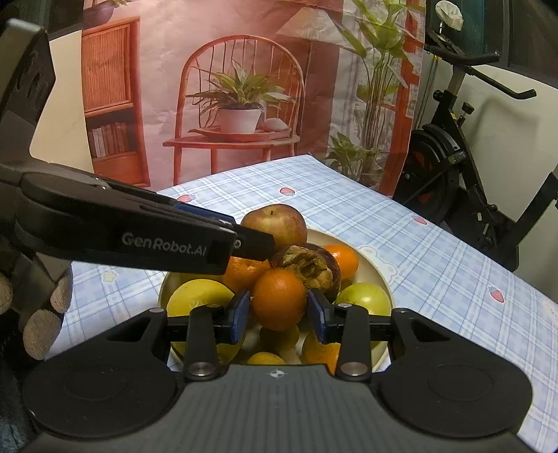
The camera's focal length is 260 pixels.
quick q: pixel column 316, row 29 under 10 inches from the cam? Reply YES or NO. NO
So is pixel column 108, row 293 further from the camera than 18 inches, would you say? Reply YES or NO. NO
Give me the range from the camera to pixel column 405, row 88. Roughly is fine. approx. 34 inches
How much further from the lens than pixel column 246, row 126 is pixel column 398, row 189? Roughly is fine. approx. 15 inches
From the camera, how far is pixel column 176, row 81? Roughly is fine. approx. 26 inches
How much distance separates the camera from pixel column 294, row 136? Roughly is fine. approx. 35 inches
